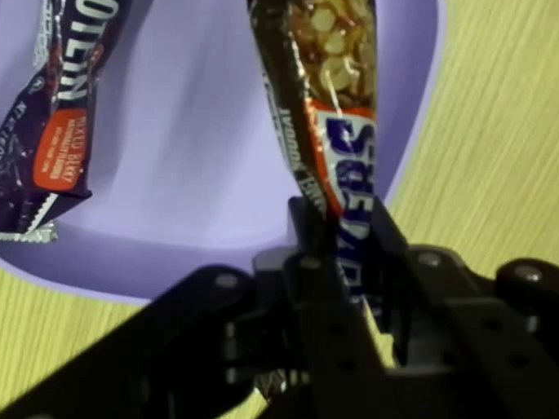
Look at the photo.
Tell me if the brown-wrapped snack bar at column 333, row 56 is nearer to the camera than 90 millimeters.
No
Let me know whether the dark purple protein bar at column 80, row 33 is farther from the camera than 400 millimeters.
No
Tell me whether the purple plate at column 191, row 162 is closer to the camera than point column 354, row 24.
No
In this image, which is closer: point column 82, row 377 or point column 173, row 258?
The closer one is point column 82, row 377.
